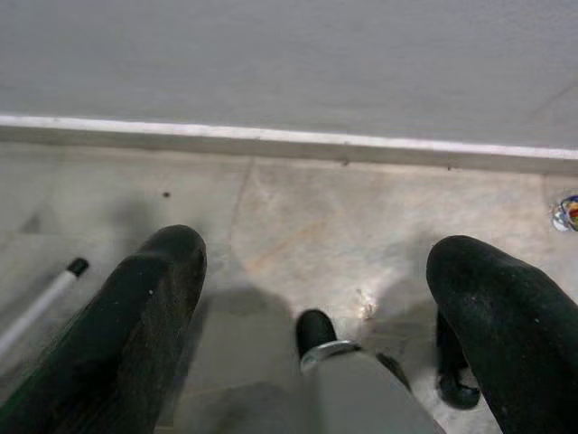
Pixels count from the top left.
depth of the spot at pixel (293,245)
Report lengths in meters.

approximately 0.675 metres

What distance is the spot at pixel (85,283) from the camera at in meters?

approximately 0.667 metres

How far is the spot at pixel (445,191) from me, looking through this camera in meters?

approximately 0.695 metres

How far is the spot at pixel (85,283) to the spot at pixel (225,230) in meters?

approximately 0.272 metres

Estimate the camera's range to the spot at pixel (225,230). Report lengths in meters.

approximately 0.679 metres

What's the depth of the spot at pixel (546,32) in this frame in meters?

approximately 0.349 metres

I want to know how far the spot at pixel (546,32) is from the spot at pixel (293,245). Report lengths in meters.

approximately 0.464 metres

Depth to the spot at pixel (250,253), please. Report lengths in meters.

approximately 0.672 metres

